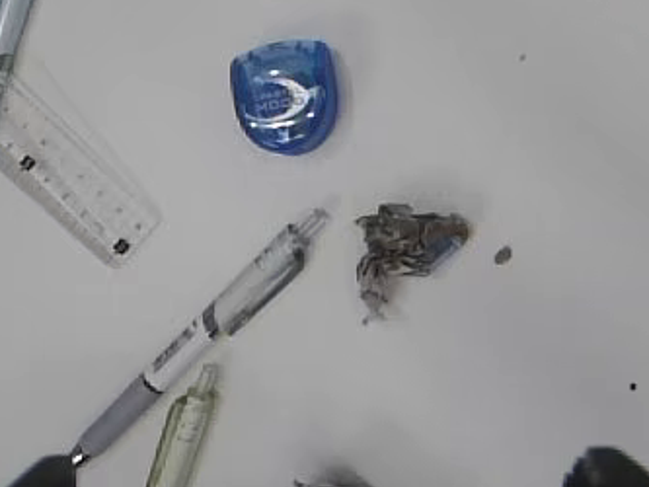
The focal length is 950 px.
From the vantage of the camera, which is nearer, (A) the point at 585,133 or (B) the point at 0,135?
(A) the point at 585,133

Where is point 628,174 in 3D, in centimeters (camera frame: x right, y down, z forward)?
(10.5, -2.4, 33.1)

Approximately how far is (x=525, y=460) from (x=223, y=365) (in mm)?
120

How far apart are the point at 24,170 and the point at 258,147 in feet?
0.325

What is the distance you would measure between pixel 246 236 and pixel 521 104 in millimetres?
114

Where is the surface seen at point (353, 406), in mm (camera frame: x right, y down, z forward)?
(11, 62, 360)

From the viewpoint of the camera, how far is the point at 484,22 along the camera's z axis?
13.49 inches

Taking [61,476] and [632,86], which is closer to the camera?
[61,476]

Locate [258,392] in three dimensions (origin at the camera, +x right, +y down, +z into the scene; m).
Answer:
(-0.026, 0.058, 0.369)

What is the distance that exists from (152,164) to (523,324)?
15.5 cm

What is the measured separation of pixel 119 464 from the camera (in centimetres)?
38.6

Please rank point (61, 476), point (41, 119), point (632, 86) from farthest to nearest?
point (41, 119)
point (632, 86)
point (61, 476)

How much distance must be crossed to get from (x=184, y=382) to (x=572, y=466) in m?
0.150

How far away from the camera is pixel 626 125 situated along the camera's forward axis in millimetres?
331

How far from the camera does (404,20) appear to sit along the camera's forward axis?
350 mm

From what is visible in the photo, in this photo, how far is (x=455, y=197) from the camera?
13.67 inches

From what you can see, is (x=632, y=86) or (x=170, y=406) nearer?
(x=632, y=86)

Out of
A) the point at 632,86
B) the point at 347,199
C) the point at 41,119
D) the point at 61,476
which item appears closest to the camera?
the point at 61,476

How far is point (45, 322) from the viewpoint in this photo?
1.287 ft

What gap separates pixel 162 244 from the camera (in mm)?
378

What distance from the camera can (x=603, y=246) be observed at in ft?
1.097

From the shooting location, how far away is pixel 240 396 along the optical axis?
37.1 centimetres

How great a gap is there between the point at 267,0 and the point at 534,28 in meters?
0.099
